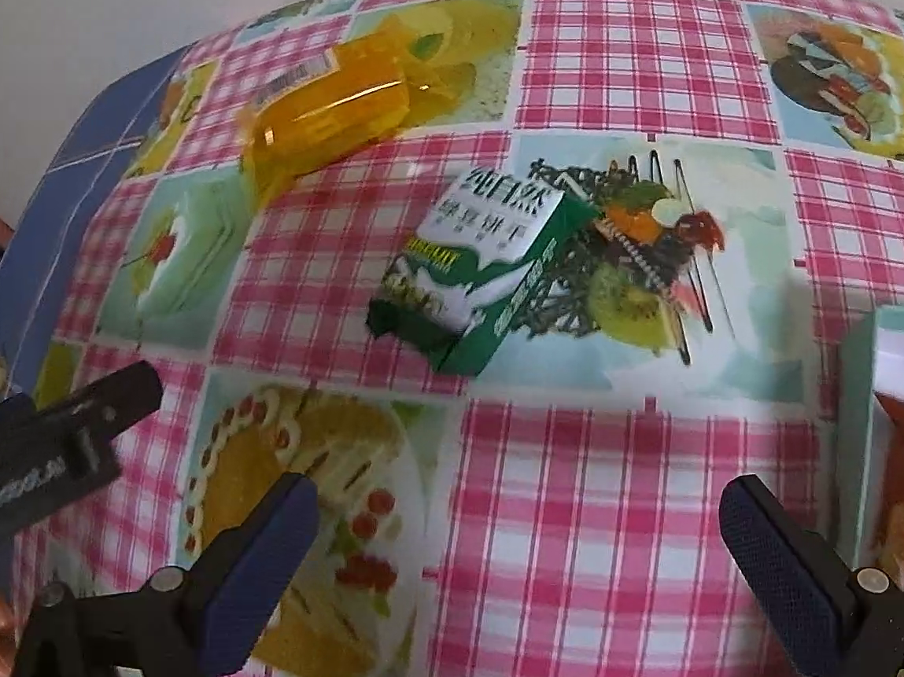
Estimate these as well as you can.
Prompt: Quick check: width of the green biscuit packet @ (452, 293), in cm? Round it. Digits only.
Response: 5

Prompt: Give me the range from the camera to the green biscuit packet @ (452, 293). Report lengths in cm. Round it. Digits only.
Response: 15

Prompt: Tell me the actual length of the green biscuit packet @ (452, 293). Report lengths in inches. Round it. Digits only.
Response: 3

